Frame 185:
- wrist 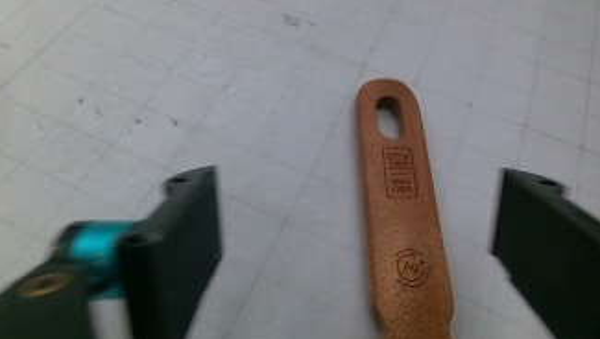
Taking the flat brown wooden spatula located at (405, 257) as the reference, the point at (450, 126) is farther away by 3.5 cm.
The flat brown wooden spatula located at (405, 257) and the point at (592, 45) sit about 15.3 cm from each other.
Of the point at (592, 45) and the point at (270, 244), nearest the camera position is the point at (270, 244).
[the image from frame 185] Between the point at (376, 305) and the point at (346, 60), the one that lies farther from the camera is the point at (346, 60).
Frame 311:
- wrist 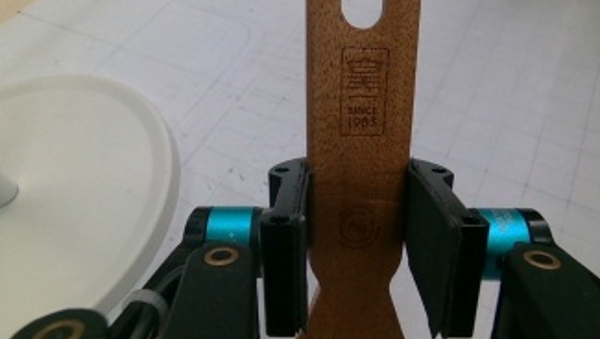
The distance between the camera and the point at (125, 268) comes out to 21.6 cm.
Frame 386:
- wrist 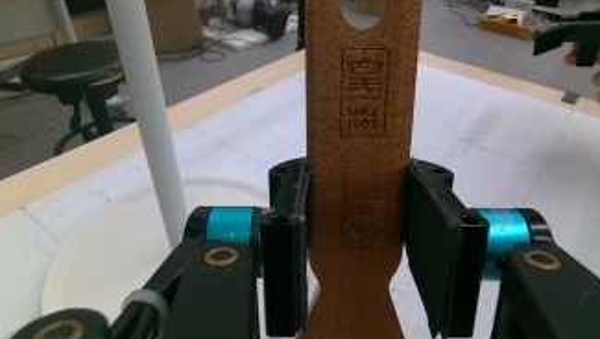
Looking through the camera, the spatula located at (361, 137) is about 9.0 cm away.
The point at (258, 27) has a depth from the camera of 256.7 cm.
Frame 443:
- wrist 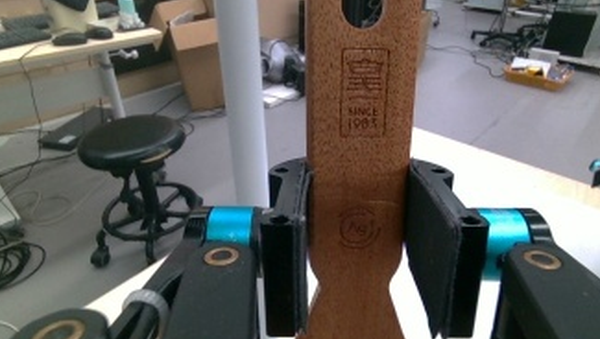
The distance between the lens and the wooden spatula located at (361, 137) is 9.2 cm.
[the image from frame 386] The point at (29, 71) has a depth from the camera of 111.2 cm.
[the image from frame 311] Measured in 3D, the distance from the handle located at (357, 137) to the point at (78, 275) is 19.1 cm.
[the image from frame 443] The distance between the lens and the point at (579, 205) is 61.4 cm.
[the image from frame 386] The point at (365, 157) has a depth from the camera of 9.1 cm.
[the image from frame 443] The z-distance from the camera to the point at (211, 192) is 175.9 cm.
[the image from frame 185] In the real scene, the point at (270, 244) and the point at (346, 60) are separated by 8.9 cm, point to point.
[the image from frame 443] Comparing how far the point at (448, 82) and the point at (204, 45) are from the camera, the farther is the point at (448, 82).
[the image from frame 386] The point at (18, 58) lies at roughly 224.2 cm from the camera.
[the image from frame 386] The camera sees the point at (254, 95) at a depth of 58.6 cm.
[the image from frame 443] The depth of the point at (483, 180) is 67.8 cm.
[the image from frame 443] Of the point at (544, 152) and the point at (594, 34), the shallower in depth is the point at (544, 152).
